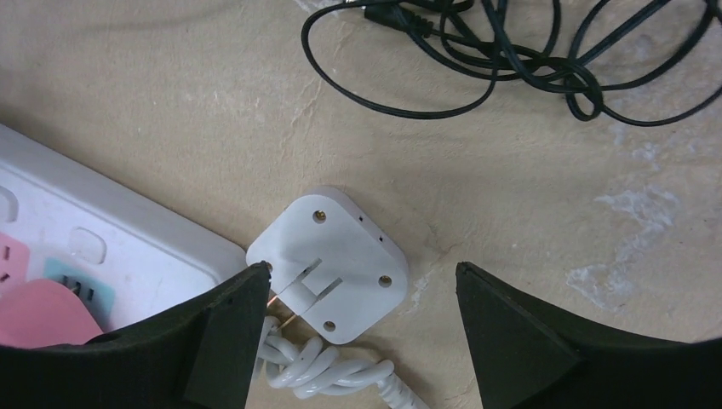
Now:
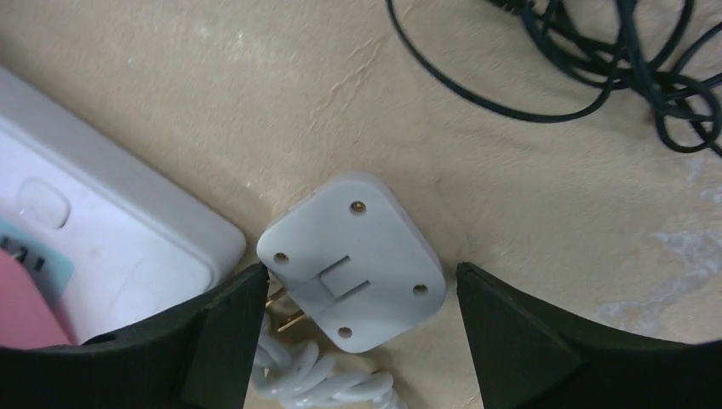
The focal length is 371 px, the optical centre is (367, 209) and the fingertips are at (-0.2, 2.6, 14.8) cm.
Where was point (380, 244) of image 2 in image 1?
[343, 245]
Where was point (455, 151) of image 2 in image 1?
[402, 154]
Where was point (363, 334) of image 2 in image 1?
[344, 327]
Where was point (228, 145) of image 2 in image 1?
[221, 181]
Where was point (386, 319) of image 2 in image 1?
[361, 312]
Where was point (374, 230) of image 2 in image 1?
[336, 233]
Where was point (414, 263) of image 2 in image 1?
[375, 258]
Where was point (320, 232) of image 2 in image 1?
[293, 240]
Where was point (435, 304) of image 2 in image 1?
[400, 293]
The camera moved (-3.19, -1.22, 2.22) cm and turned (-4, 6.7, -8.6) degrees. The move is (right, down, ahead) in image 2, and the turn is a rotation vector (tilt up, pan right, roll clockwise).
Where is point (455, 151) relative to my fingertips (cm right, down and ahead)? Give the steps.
In image 1: (402, 154)
Lens distortion: small
Corrected for the turn = (402, 154) rotated by (4, -6.7, 8.6) degrees = (369, 130)
Disparity in x = 369 - 455 = -86 px
Pixels from centre = 369 - 367 = 2 px
Depth = (focal length * move right - pixels from centre * move ahead) / disparity = (371 * (-3.19) - 2 * 2.22) / (-86) = (-1183.49 - 4.44) / (-86) = -1187.93 / (-86) = 13.8 cm
Right of the camera = (x - centre x) * depth / focal length = (455 - 367) * 13.8 / 371 = 3.3 cm
Down from the camera = (y - centre y) * depth / focal length = (151 - 209) * 13.8 / 371 = -2.2 cm
Offset = (right, down, depth) - fingertips = (3.3, -2.2, 13.8) - (-0.2, 2.6, 14.8) = (3.5, -4.8, -1.0) cm
Would closing now pinch that exact spot? no
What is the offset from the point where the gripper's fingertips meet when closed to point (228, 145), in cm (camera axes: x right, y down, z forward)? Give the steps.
In image 1: (221, 181)
Lens distortion: small
Corrected for the turn = (221, 181) rotated by (4, -6.7, 8.6) degrees = (175, 126)
Disparity in x = 175 - 228 = -53 px
Pixels from centre = 175 - 367 = -192 px
Depth = (focal length * move right - pixels from centre * move ahead) / disparity = (371 * (-3.19) - (-192) * 2.22) / (-53) = (-1183.49 - (-426.24)) / (-53) = -757.25 / (-53) = 14.3 cm
Right of the camera = (x - centre x) * depth / focal length = (228 - 367) * 14.3 / 371 = -5.4 cm
Down from the camera = (y - centre y) * depth / focal length = (145 - 209) * 14.3 / 371 = -2.5 cm
Offset = (right, down, depth) - fingertips = (-5.4, -2.5, 14.3) - (-0.2, 2.6, 14.8) = (-5.2, -5.1, -0.5) cm
Would closing now pinch that exact spot? no
